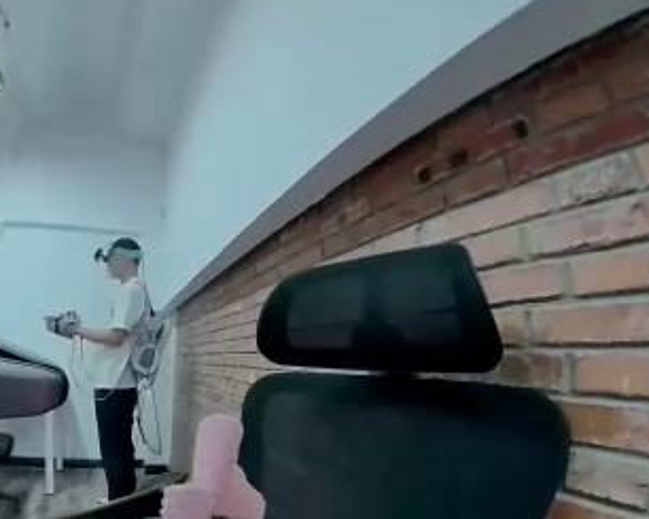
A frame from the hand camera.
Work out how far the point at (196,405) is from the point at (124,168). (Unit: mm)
That's roughly 2421 millimetres.

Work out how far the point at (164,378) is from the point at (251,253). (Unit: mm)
That's roughly 1691 millimetres.

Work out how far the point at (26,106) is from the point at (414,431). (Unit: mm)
That's roughly 3657 millimetres.

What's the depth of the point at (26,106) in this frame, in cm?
The point at (26,106) sits about 213.8 centimetres away.

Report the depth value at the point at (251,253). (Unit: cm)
Around 138.1 centimetres.

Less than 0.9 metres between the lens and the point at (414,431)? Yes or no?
Yes.

